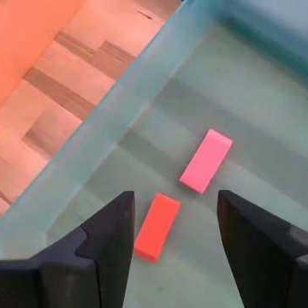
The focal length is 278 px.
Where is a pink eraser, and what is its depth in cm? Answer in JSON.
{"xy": [206, 160], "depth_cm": 21.9}
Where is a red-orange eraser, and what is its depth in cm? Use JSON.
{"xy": [157, 226], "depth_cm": 21.0}
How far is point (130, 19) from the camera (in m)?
0.249
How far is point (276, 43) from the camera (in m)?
0.224
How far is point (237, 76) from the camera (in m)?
0.237
